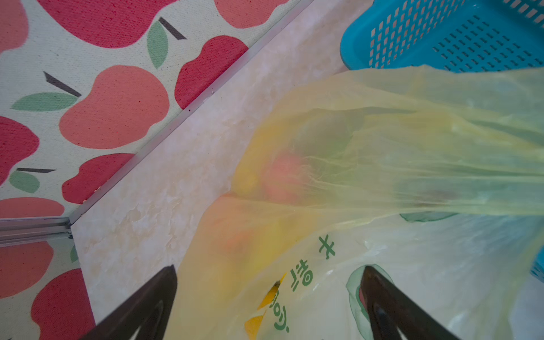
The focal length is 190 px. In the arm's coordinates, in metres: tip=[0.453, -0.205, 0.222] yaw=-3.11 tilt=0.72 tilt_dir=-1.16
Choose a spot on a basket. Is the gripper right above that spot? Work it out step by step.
Basket: pixel (458, 36)
Going straight down, the gripper lands at: (307, 228)
Offset right in the image ≈ 0.222 m
Offset up in the image ≈ 0.253 m
Image right, in the arm's axes = (cos(yaw), sin(yaw)) = (cos(-3.11), sin(-3.11)) = (-1.000, -0.032)
Image up, in the arm's axes = (-sin(yaw), cos(yaw)) = (0.032, -1.000)
Move = offset right × image right + offset up × image up = 0.222 × (-1.000, -0.032) + 0.253 × (0.032, -1.000) = (-0.214, -0.260) m
New position = tip + move = (0.453, -0.205) + (-0.214, -0.260) = (0.239, -0.465) m
Length of the move = √((-0.214)² + (-0.260)²) = 0.337 m
Lined up (within 0.02 m)? 0.337 ≥ 0.02, so no
